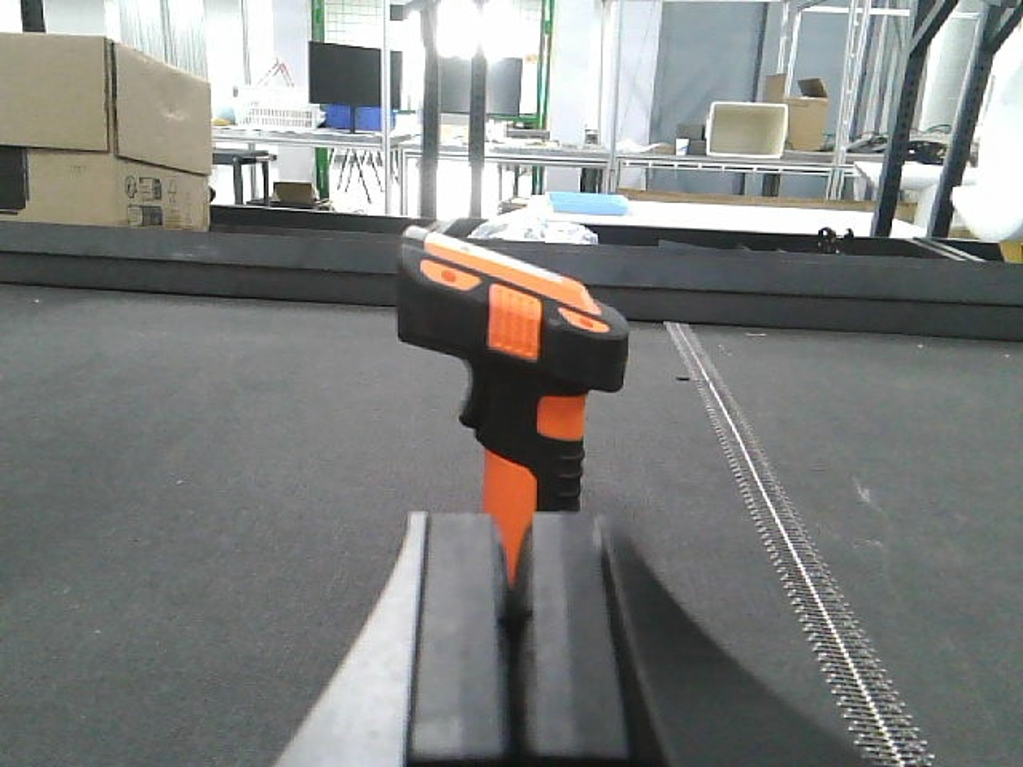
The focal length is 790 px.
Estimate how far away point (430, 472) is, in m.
0.539
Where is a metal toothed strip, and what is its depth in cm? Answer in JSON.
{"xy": [886, 735], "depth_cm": 32.7}
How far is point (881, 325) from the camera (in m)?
0.929
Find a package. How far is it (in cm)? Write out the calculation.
Position in the image: (104, 127)
Edges: (100, 225), (108, 40)
Apparent size = √((108 - 100)² + (225 - 40)²) = 185 px
Actual size ≈ 21.7 cm
Depth = focal length · actual size / apparent size = 790 · 21.7 / 185 = 92.7 cm
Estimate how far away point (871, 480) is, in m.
0.557
